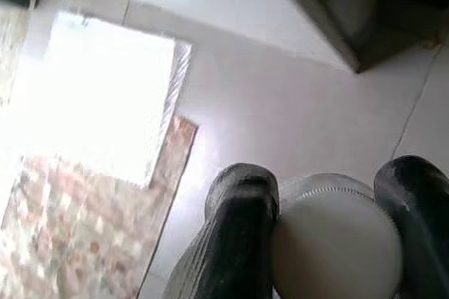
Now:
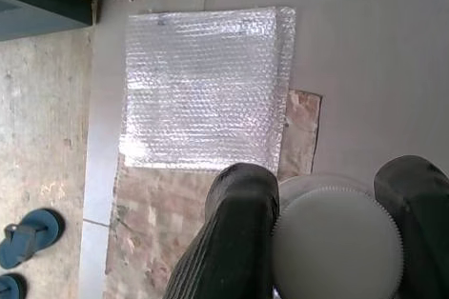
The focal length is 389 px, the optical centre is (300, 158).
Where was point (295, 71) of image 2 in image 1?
[181, 99]
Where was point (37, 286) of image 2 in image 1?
out of view
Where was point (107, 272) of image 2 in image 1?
[4, 228]
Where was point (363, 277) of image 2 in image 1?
moved
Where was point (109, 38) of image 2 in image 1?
[42, 24]
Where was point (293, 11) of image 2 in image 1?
[190, 47]
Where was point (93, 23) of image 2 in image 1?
[30, 7]
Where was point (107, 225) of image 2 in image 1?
[11, 187]
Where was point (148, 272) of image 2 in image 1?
[36, 237]
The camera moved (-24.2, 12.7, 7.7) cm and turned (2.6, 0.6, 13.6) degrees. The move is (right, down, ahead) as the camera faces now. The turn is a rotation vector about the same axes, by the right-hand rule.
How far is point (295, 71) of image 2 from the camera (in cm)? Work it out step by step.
Same point in image 1: (181, 99)
Lens distortion: small
Corrected for the turn = (181, 99) rotated by (-2.6, -0.6, -13.6) degrees = (169, 147)
Shift in x = 169 - 295 = -126 px
Pixels from centre = 169 - 300 = -131 px
Depth = (focal length * move right - pixels from centre * move ahead) / shift = (389 * (-24.2) - (-131) * 7.7) / (-126) = (-9413.8 - (-1008.7)) / (-126) = -8405.1 / (-126) = 66.7 cm
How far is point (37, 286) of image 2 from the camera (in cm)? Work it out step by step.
Same point in image 1: out of view, so can't triangulate
Depth ≈ 94.4 cm
